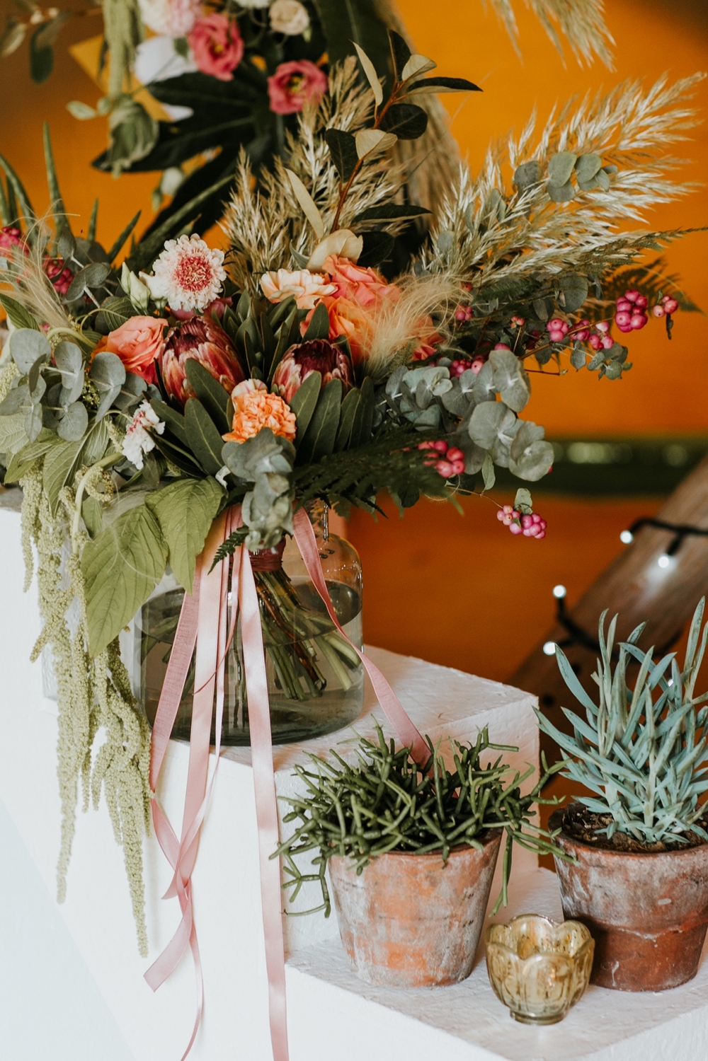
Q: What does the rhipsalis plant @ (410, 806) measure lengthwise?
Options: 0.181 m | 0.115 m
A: 0.181 m
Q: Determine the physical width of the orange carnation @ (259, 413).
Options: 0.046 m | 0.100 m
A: 0.046 m
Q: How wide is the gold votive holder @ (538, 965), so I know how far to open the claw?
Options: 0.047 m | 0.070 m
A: 0.070 m
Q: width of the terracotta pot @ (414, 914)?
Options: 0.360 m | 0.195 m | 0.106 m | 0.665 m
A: 0.106 m
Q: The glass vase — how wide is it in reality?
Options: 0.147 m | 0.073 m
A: 0.147 m
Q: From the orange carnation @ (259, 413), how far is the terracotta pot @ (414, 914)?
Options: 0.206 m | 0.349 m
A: 0.349 m
